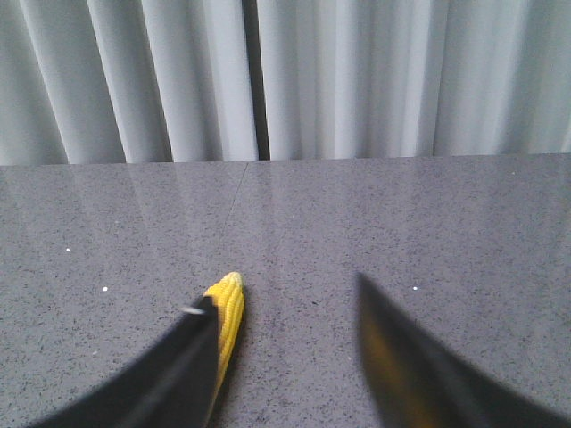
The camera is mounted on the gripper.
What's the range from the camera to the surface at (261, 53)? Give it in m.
about 0.701 meters

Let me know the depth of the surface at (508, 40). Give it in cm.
about 65.5 centimeters

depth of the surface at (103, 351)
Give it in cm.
about 40.7 centimeters

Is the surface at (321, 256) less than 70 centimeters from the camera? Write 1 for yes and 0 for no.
1

